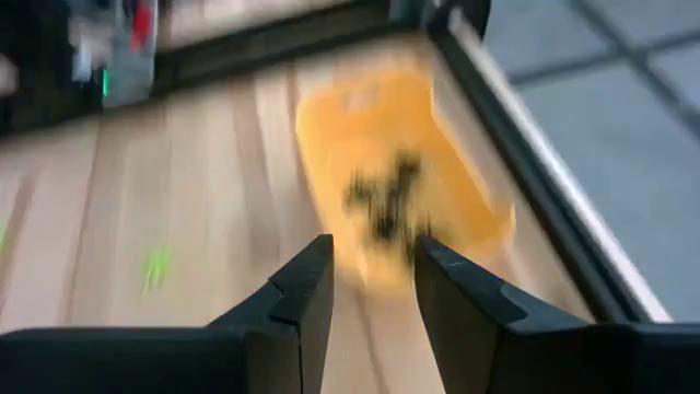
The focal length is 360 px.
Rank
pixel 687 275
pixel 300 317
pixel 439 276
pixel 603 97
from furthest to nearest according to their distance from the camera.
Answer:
pixel 603 97 > pixel 687 275 > pixel 439 276 > pixel 300 317

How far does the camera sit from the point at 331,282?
0.095 meters

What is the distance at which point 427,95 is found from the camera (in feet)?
0.863

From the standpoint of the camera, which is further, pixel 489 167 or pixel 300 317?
pixel 489 167

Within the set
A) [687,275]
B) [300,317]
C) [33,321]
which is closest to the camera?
[300,317]

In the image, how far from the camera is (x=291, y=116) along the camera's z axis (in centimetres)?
33.2

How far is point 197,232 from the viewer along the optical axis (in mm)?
282

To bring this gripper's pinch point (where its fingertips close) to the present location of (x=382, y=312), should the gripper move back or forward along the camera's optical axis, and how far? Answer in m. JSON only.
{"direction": "forward", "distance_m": 0.125}

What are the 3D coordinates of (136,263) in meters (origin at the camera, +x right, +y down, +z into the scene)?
(-0.164, 0.054, 0.275)

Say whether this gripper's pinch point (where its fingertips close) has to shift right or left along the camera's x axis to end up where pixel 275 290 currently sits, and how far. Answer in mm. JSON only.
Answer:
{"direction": "left", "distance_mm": 25}

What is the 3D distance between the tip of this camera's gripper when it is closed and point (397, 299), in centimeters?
14.0

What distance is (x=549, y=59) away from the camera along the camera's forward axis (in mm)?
1455

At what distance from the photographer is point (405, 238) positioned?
0.827 ft

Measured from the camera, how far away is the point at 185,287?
260 mm

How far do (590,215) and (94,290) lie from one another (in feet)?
1.189

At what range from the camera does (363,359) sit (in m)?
0.222

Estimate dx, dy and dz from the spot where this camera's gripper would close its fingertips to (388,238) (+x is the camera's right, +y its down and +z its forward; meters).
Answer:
(0.018, 0.013, 0.144)

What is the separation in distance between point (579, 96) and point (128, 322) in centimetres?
157.2

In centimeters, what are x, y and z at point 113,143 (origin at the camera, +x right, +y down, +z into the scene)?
(-22.7, -4.9, 34.2)

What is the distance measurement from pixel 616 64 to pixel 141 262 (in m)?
1.758

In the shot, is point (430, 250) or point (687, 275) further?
point (687, 275)

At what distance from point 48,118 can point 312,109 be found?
0.941 feet

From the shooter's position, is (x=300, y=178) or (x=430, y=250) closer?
(x=430, y=250)

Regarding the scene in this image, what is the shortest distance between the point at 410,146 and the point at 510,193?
0.083m

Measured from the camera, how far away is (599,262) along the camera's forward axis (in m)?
0.218

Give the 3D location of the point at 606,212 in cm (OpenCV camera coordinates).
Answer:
(80.7, 5.9, 110.2)

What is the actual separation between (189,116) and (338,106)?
16.7 cm
